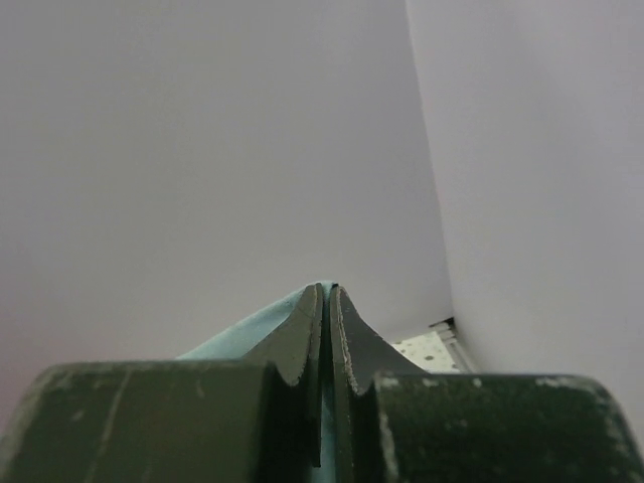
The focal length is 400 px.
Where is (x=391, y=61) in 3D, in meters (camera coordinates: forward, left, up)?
(0.704, -0.111, 0.332)

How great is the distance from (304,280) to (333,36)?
1.584 ft

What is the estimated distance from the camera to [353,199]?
80.9 cm

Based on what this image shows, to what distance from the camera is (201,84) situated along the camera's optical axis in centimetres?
67.7

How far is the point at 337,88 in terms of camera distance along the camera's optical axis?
710 millimetres

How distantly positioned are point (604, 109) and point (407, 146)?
1.549ft

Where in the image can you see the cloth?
[242,332]

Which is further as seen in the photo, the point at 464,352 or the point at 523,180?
the point at 464,352

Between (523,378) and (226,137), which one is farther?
(226,137)

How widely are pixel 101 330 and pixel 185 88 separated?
55.6 centimetres

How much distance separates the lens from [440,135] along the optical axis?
71.0cm

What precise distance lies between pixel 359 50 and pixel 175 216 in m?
0.462

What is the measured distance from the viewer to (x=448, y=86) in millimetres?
611

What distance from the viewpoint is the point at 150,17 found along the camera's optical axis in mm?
625

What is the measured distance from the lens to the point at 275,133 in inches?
28.76

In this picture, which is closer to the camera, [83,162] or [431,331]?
[83,162]

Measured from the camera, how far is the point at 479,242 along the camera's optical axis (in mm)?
680

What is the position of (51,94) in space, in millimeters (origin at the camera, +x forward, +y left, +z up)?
(653, 465, 256)
